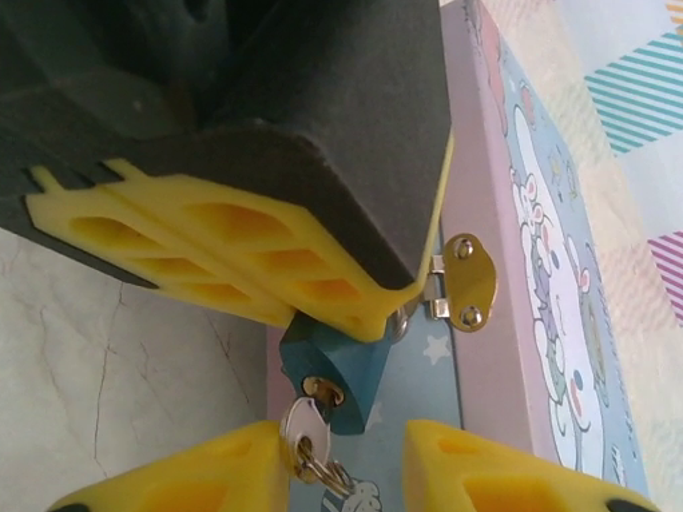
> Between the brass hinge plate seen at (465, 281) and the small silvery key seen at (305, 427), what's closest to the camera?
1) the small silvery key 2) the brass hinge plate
1)
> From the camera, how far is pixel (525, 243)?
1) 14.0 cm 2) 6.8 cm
1)
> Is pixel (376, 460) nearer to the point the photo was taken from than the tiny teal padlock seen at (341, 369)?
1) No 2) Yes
1)
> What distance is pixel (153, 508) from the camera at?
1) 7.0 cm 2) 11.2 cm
1)
